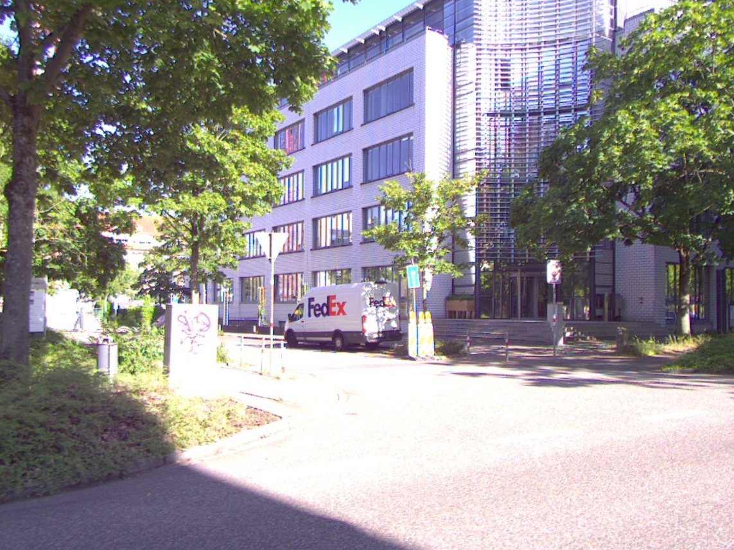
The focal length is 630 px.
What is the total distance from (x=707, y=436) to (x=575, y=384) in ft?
16.0

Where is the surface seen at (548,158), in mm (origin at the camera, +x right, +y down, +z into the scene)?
(6872, -4313, 25722)

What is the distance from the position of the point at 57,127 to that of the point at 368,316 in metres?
16.5

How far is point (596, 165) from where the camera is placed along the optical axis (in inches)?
769

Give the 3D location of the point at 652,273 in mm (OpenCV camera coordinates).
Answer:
(13889, -22, 33519)

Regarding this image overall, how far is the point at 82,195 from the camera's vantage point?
23.8 metres

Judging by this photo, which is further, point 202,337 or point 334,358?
point 334,358

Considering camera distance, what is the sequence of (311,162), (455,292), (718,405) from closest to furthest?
1. (718,405)
2. (455,292)
3. (311,162)

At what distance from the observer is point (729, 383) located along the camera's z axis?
13160 millimetres

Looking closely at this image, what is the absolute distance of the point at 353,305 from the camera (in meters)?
25.6

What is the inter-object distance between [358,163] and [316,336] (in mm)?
13151

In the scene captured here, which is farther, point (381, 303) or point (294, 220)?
point (294, 220)

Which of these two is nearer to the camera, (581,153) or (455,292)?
(581,153)

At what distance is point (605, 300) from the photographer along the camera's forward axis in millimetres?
34050

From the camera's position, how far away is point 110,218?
24548 millimetres

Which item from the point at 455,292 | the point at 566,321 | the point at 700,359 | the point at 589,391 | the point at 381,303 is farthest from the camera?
the point at 455,292

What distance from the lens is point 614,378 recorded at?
1392 centimetres

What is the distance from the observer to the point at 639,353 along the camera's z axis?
20.3m

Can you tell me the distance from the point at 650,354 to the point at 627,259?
15.1 meters

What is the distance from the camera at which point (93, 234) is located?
24134 millimetres

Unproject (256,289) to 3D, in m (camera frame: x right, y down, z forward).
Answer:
(-7.42, 0.93, 41.43)

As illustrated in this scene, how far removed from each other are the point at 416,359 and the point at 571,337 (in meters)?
9.87

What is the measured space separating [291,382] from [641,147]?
1188cm
